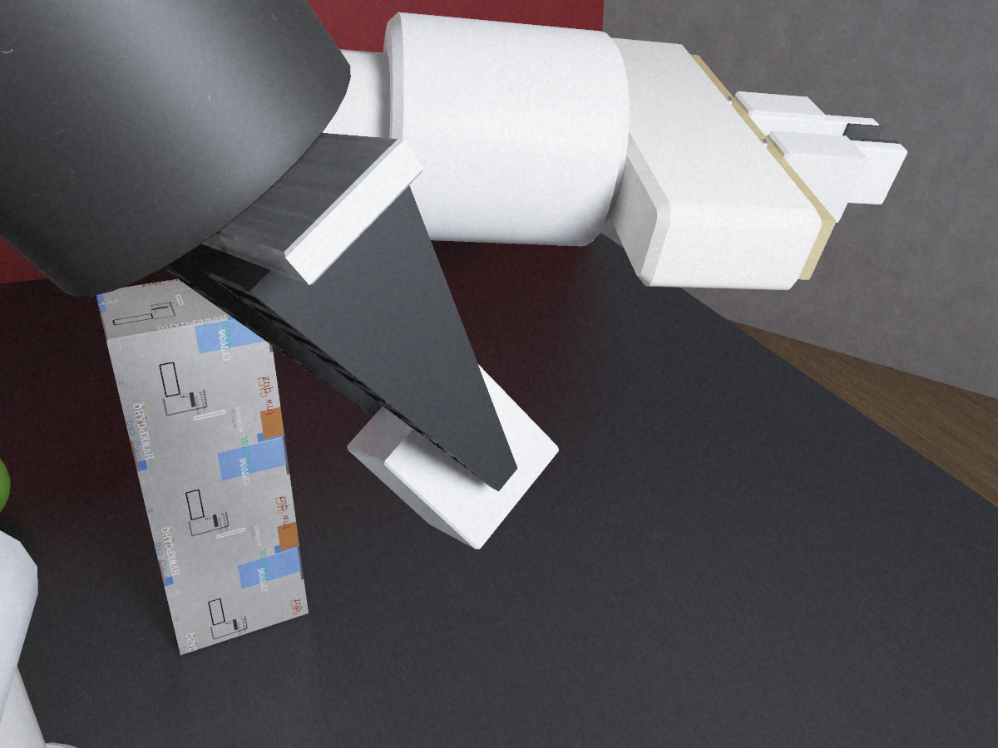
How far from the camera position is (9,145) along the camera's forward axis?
11.3 centimetres

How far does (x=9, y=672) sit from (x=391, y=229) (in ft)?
0.844

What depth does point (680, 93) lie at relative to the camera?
30.4cm

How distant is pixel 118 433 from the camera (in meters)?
0.681

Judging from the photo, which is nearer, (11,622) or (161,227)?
(161,227)

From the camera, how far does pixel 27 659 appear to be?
47.0 cm

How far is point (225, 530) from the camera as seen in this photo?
1.480 feet

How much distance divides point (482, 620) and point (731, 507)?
0.674 feet

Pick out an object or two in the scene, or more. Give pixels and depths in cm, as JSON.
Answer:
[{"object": "box", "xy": [207, 460], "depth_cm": 42.9}]

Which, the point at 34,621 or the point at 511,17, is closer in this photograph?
the point at 34,621

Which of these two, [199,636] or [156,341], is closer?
[156,341]

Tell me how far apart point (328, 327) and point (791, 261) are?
0.554ft

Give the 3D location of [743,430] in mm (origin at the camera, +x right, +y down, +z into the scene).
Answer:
(198, 46, 688)

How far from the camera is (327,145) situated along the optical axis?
128mm

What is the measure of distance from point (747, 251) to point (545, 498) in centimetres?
37.8

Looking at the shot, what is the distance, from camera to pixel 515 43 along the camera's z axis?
0.854 feet

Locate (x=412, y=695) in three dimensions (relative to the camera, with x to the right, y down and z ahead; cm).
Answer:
(-4.6, 17.0, 44.8)

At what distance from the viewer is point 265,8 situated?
124 millimetres
